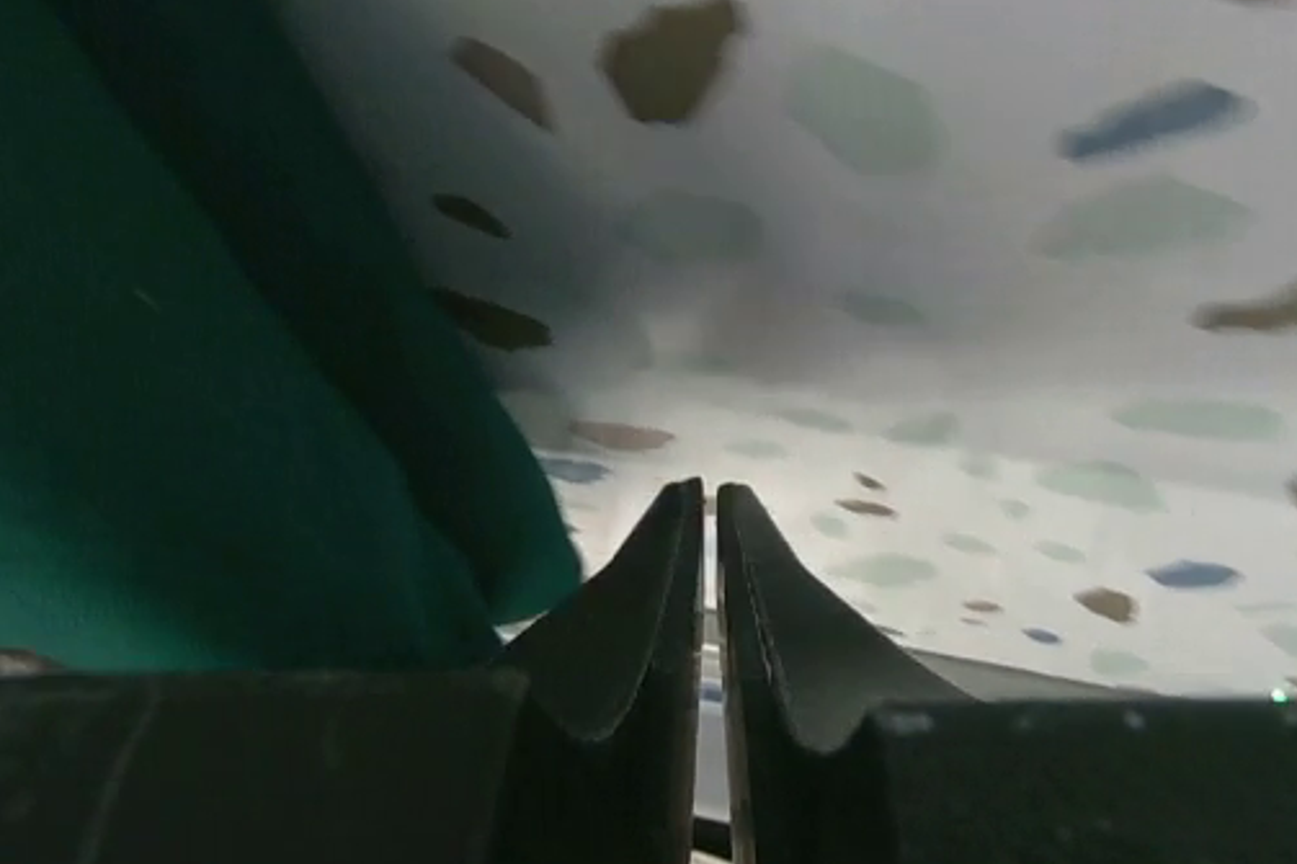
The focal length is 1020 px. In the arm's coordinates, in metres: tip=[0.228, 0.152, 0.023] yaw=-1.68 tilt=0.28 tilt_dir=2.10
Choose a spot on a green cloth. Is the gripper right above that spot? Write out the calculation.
Green cloth: at (132, 462)
Going straight down, the gripper lands at: (736, 387)
Offset right in the image ≈ -0.044 m
Offset up in the image ≈ 0.059 m (measured in the arm's xy plane; from this camera angle, the point appears below the landing spot)
Image right, in the arm's axes = (cos(yaw), sin(yaw)) = (cos(-1.68), sin(-1.68)) = (-0.109, -0.994)
Image up, in the arm's axes = (-sin(yaw), cos(yaw)) = (0.994, -0.109)
Move = offset right · image right + offset up · image up = -0.044 · (-0.109, -0.994) + 0.059 · (0.994, -0.109) = (0.063, 0.037) m
Target = tip + move = (0.228, 0.152) + (0.063, 0.037) = (0.291, 0.189) m
Length of the move = √(0.063² + 0.037²) = 0.073 m
Lined up (within 0.02 m)? 0.073 ≥ 0.02, so no
